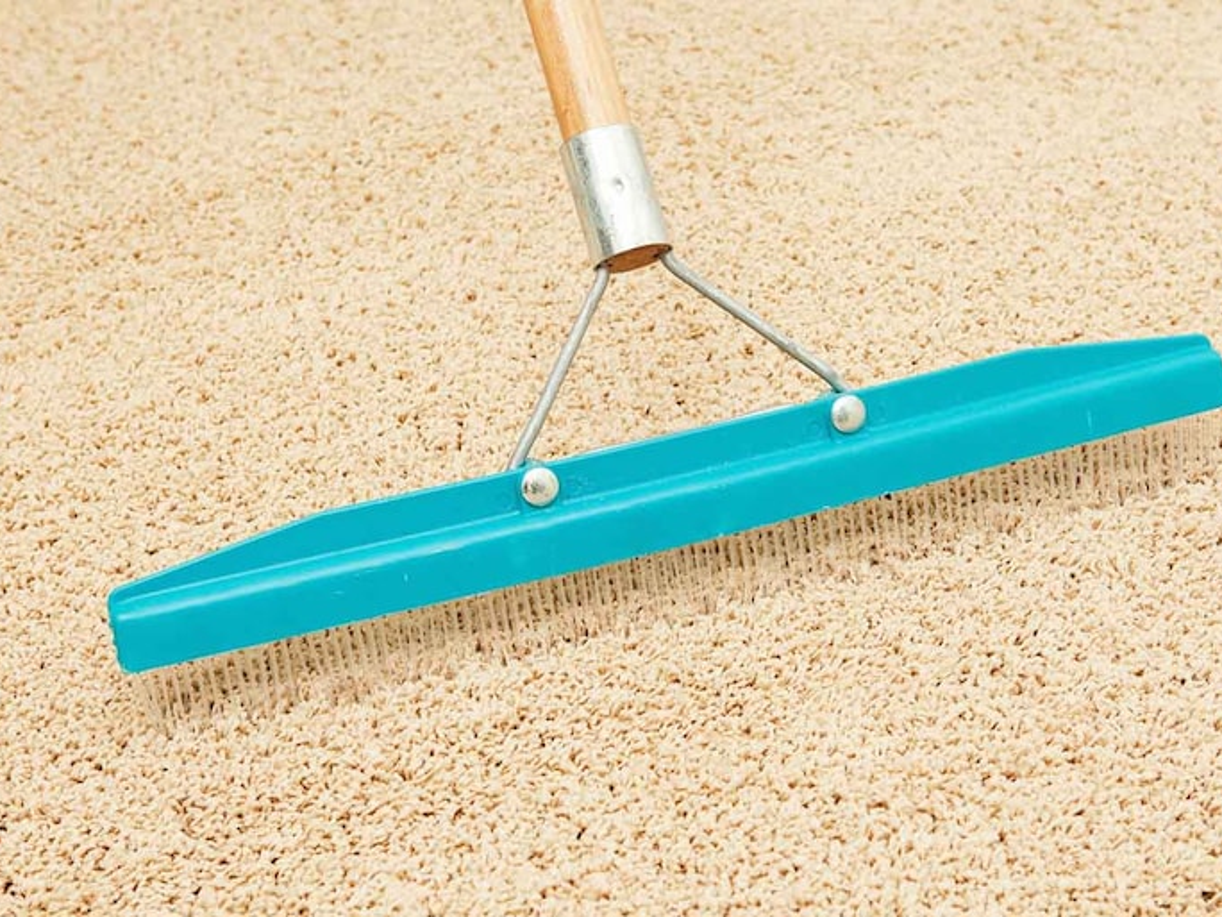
Q1. how far is the teal rake head seen at <656, 497> from the metal ferrule seen at <613, 193> in real life
A1. approx. 12.3 cm

Q2. Estimate how far from the lens the metal ferrule seen at <613, 193> is.
A2. approx. 80.3 cm

Q3. Can you measure the metal support rod seen at <560, 369> to pixel <872, 528>?
A3. approx. 15.9 cm

Q4. The teal rake head seen at <656, 497> vs pixel <1196, 222>: is the first one nearer the camera? Yes or no?
A4. yes

Q5. What's the camera's distance to the metal support rod seen at <560, 369>?
A5. approx. 79.0 cm

Q6. what is distance of pixel <849, 626> to the camera
A6. approx. 82.8 cm

Q7. Check if pixel <872, 528> is closer to camera than pixel <1208, 204>. Yes or no?
A7. yes

Q8. How far does pixel <1196, 222> sit from pixel <849, 626>?
A8. approx. 30.4 cm

